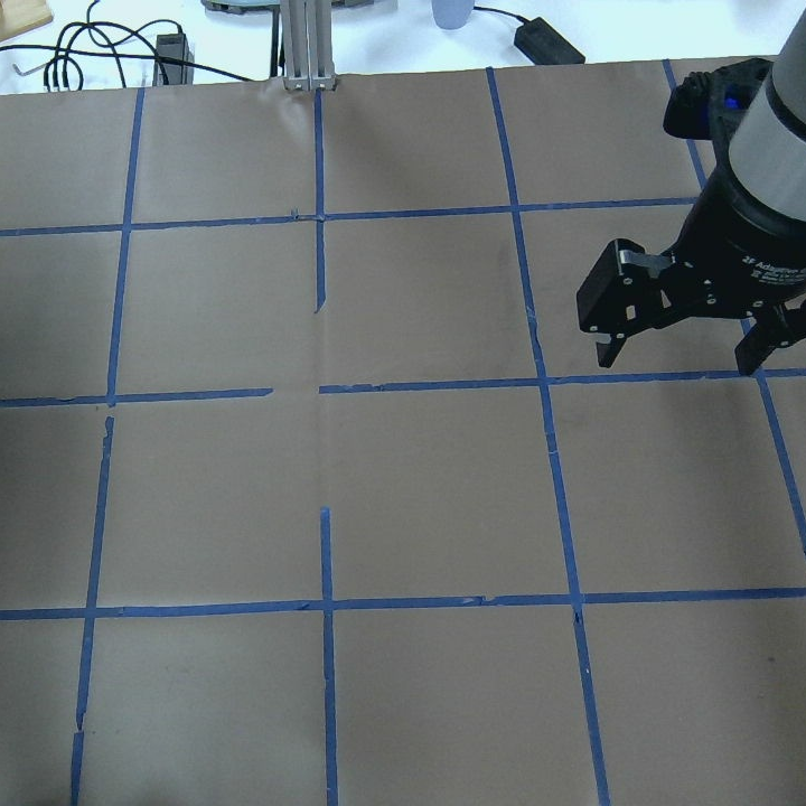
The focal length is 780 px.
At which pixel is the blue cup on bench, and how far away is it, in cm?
(450, 15), 119.0 cm
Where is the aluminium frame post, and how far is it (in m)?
(308, 25), 0.973 m
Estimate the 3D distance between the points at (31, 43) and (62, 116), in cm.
24.1
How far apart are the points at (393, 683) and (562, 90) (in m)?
0.790
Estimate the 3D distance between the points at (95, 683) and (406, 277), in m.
0.566
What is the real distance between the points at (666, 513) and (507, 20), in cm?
81.5
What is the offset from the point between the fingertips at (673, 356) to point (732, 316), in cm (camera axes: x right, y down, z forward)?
0.5, -2.0, -6.4
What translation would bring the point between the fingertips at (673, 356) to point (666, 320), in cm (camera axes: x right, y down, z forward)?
-3.3, -1.8, -6.2
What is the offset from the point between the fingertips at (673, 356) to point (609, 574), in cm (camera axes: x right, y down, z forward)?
5.5, 20.3, 25.2
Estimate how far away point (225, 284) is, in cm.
94.9
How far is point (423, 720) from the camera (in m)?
0.738
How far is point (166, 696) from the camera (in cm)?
75.9
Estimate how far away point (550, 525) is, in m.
0.806
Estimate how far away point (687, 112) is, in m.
0.433
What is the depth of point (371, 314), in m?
0.920
